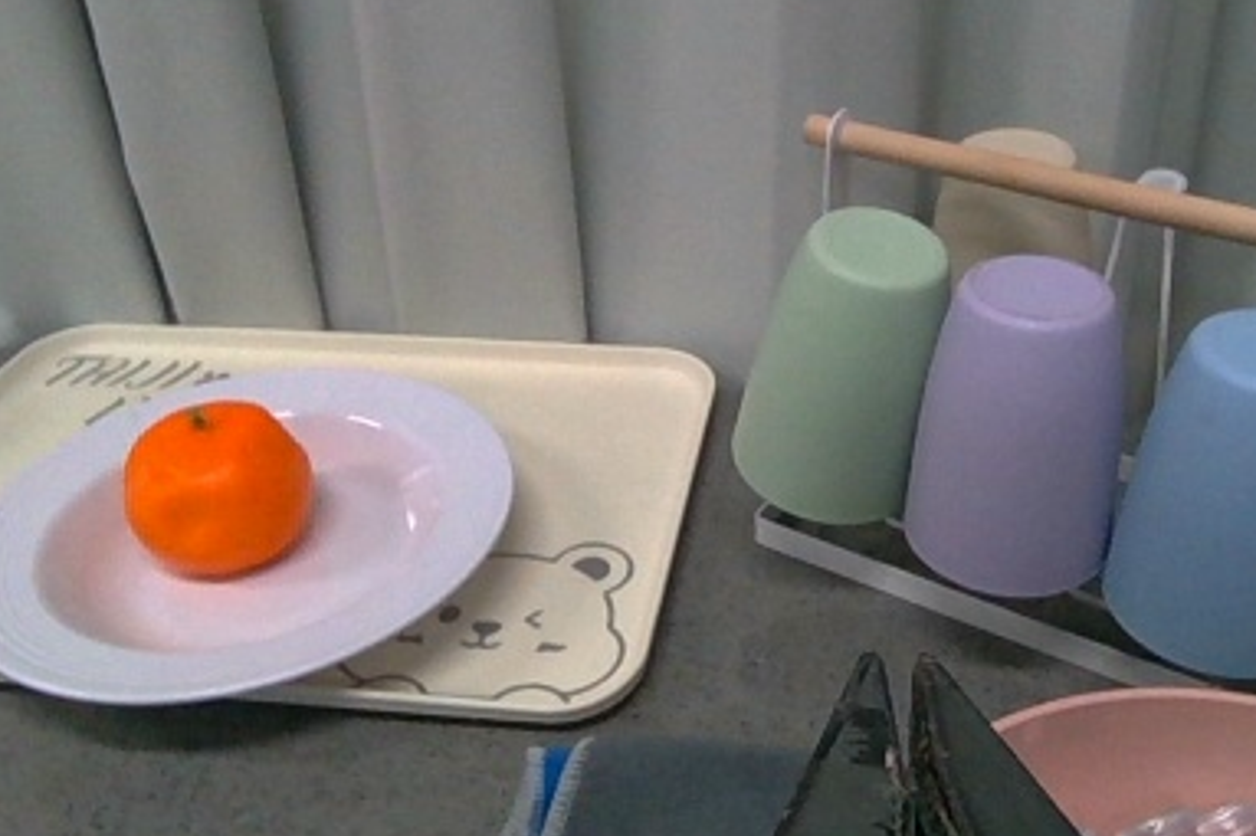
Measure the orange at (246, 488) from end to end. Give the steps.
True size ~ 7.3 cm
Endpoints: (126, 488), (313, 488)
Size in pixels = 313 - 126 = 187 px
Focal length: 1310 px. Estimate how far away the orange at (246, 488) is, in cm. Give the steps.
Depth = focal length * true size / size in pixels = 1310 * 7.3 / 187 = 51.1 cm
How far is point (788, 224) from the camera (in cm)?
63.9
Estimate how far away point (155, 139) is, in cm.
64.3
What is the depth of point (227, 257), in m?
0.69
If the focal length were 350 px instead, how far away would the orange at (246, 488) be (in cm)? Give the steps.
Depth = focal length * true size / size in pixels = 350 * 7.3 / 187 = 13.7 cm
